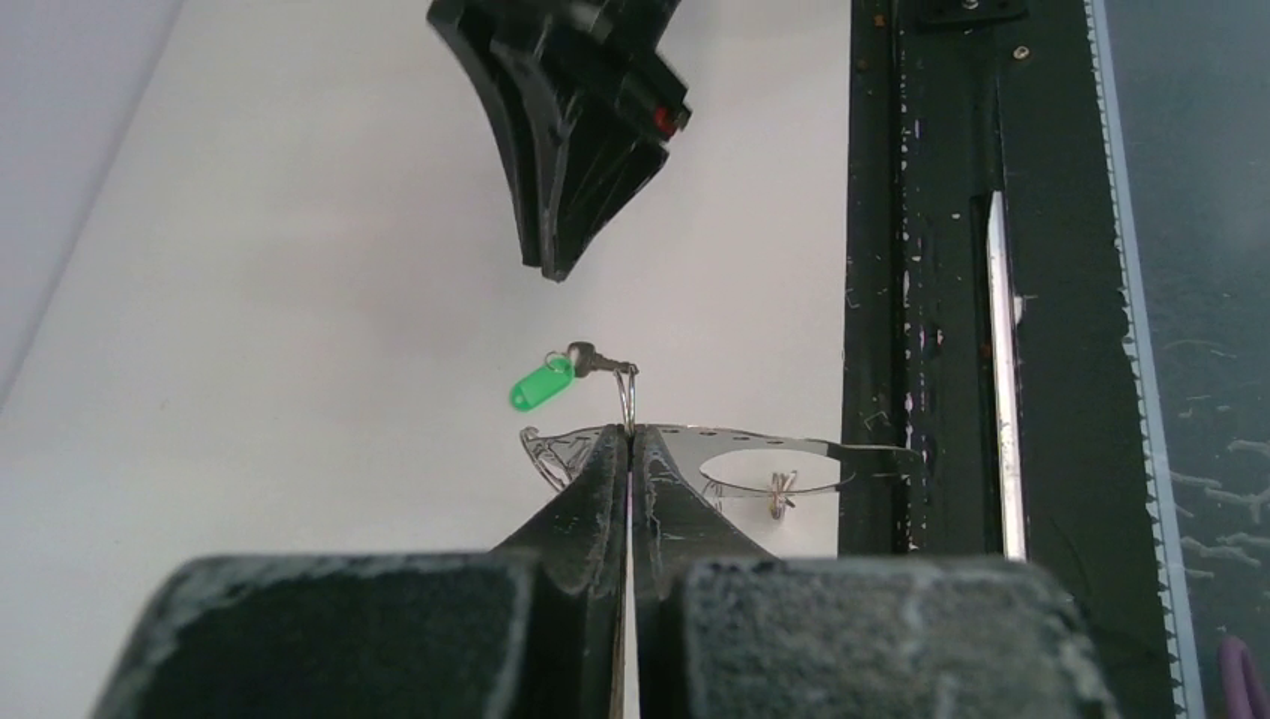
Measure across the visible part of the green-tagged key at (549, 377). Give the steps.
Real span ≈ 5.0 cm
Edge pixels: (514, 407), (571, 361)
Span in pixels = sqrt((571 - 514)^2 + (407 - 361)^2) = 73 px
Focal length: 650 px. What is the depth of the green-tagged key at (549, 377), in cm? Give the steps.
Distance from the camera = focal length * real span / span in pixels = 650 * 5.0 / 73 = 44.5 cm
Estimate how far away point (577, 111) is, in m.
0.250
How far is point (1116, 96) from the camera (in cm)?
40.7
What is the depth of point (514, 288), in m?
0.472
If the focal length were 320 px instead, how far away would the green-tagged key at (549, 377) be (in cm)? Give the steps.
Distance from the camera = focal length * real span / span in pixels = 320 * 5.0 / 73 = 21.9 cm
